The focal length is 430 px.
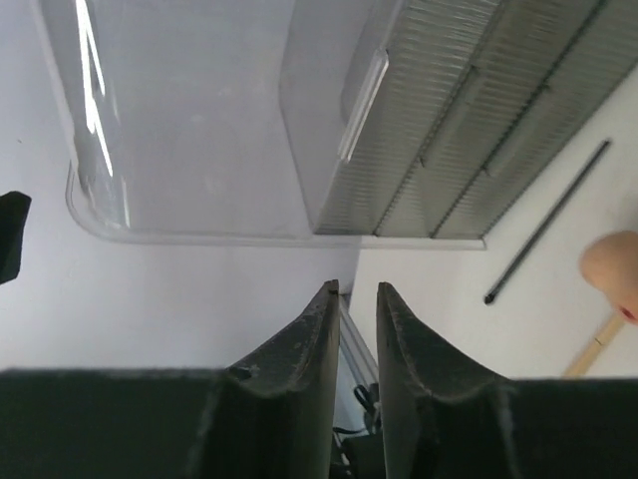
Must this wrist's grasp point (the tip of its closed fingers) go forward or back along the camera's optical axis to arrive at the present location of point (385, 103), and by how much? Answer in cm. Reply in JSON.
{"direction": "forward", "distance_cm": 8.5}

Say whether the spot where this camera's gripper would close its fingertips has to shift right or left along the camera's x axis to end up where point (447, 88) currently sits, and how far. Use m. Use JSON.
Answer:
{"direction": "right", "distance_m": 0.058}

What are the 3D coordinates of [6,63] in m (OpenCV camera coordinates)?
(-0.359, -0.204, 0.532)

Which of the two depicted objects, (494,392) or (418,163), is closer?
(494,392)

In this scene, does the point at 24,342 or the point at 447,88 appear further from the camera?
the point at 24,342

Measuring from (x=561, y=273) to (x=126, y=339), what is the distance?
0.649 metres

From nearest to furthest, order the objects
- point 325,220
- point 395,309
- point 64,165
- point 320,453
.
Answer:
point 320,453, point 395,309, point 325,220, point 64,165

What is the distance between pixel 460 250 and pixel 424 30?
246 mm

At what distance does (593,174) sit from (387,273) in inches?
12.95

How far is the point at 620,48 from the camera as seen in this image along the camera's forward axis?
22.3cm

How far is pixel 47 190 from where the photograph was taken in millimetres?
597

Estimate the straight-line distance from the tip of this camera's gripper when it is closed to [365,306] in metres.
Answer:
0.503

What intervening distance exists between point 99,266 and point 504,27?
0.623 metres

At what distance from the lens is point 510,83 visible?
0.235 metres

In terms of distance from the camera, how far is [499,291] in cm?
34.7

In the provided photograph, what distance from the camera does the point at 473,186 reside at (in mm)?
307

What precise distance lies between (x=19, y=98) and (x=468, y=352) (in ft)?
1.931

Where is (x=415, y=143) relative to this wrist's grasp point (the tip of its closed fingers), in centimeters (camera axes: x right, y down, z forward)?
(4.6, -7.7, 11.4)

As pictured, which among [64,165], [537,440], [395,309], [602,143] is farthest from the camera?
[64,165]

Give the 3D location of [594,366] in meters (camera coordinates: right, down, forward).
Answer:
(0.175, 0.081, 0.255)

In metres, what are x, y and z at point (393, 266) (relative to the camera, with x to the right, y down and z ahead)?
(0.098, 0.036, 0.552)

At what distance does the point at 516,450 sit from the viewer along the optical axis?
0.094ft

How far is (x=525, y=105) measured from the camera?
0.819ft

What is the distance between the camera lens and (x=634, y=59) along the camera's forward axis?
23.0 centimetres

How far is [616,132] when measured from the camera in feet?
0.805

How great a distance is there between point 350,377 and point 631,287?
529 mm

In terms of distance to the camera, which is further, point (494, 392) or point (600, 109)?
point (600, 109)
